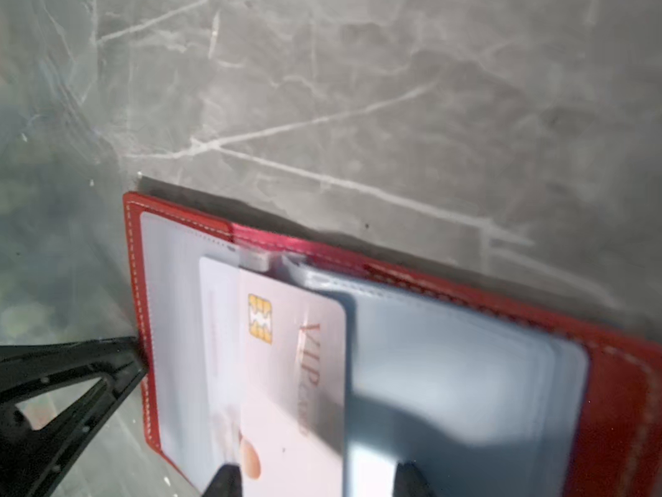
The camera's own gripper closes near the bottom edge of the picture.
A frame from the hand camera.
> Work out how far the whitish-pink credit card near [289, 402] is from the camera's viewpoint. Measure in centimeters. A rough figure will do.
approx. 12 centimetres
